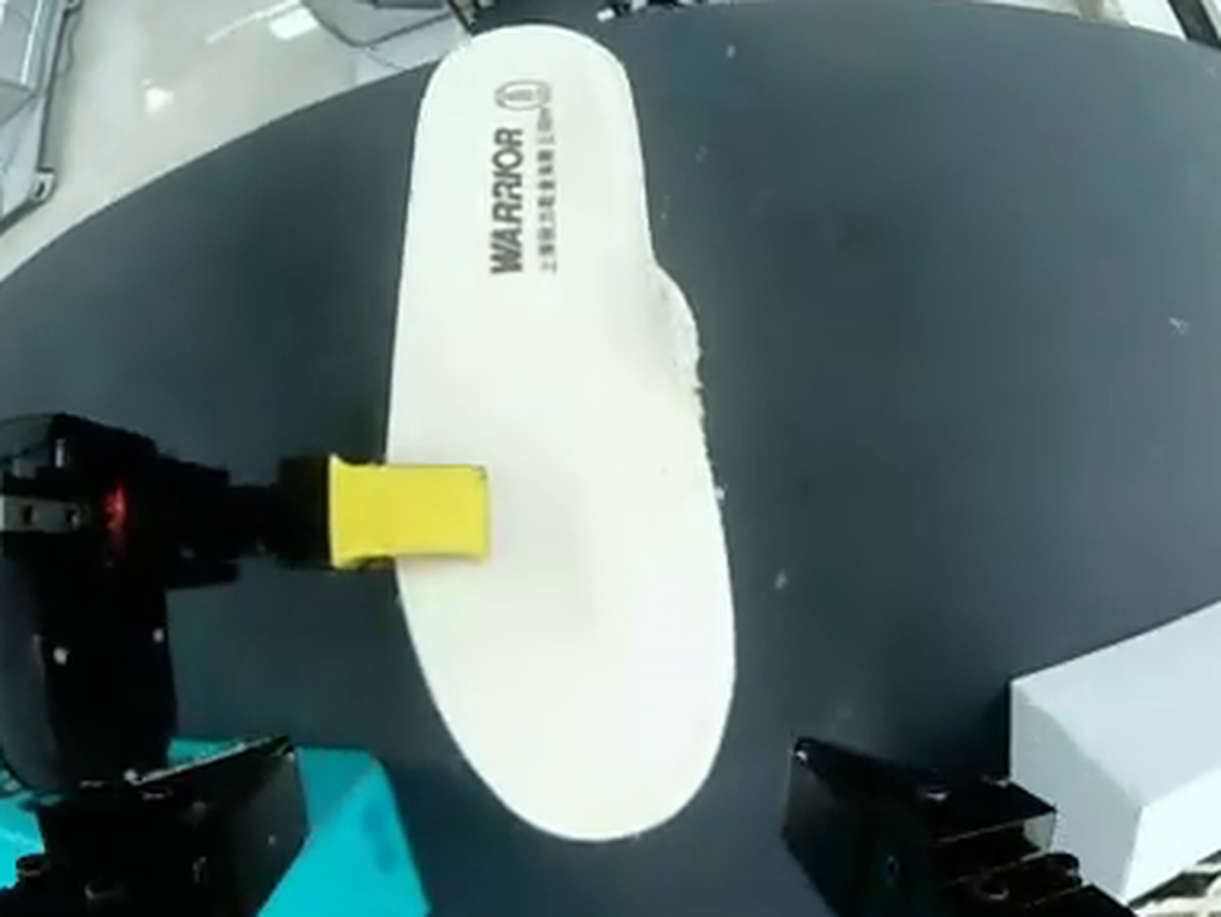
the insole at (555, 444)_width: 3.2 inches.
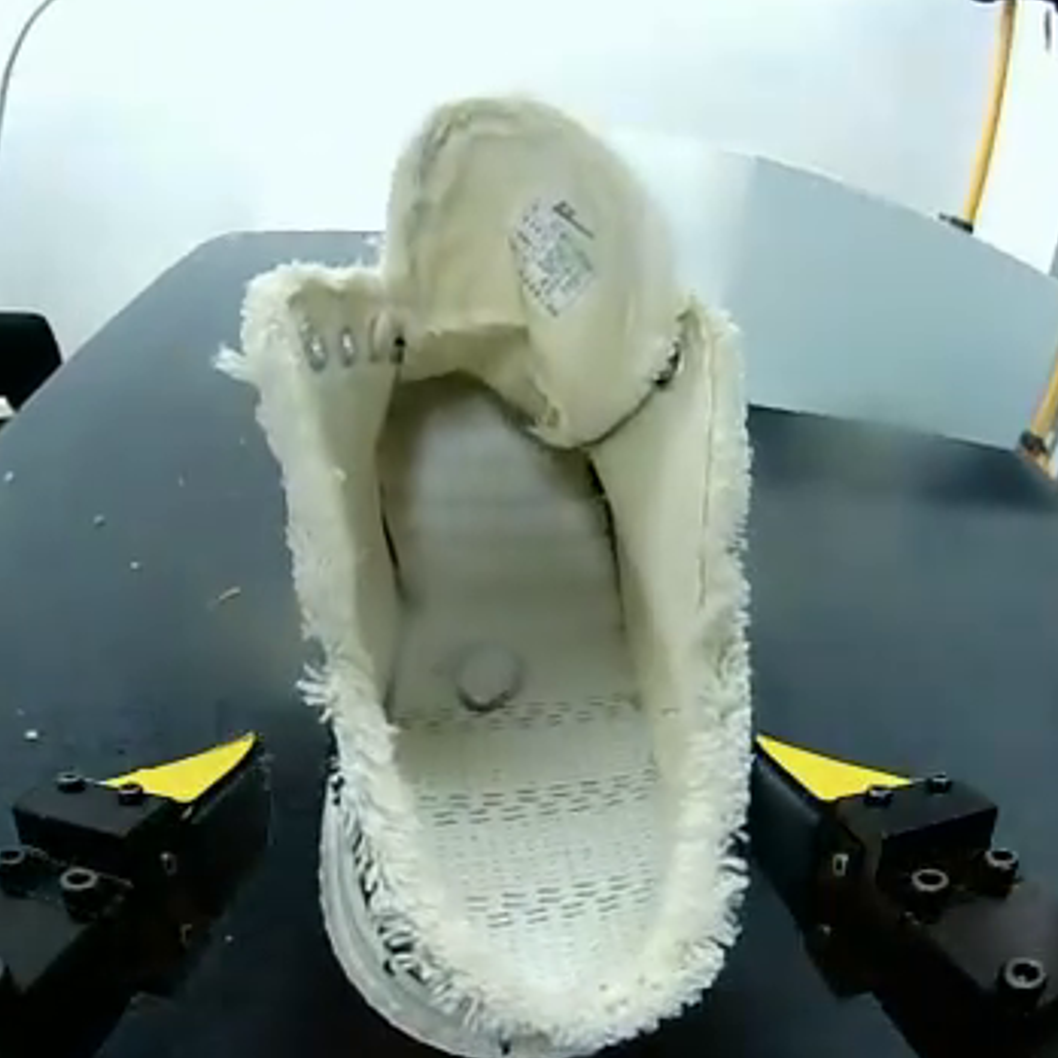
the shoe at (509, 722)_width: 3.1 inches.
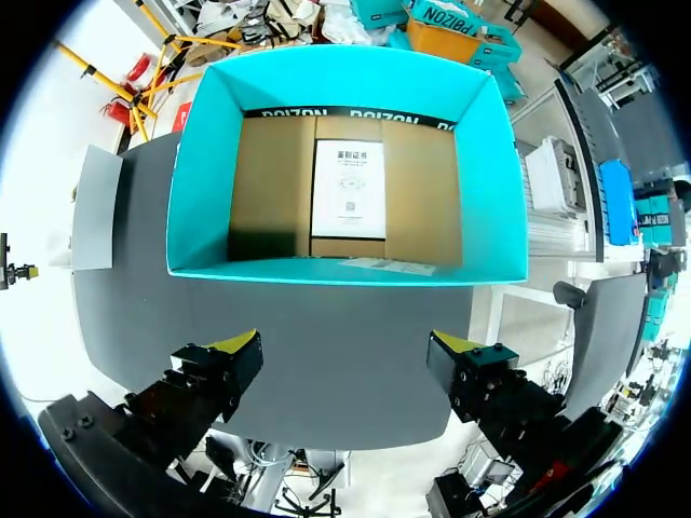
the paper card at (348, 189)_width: 4.4 inches.
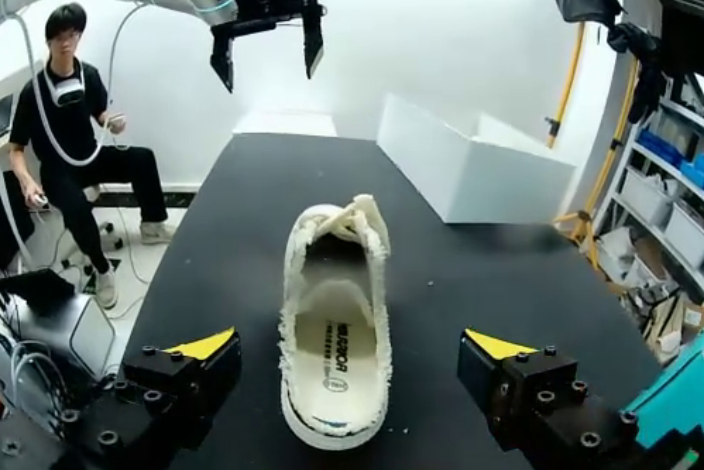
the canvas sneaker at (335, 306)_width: 3.0 inches.
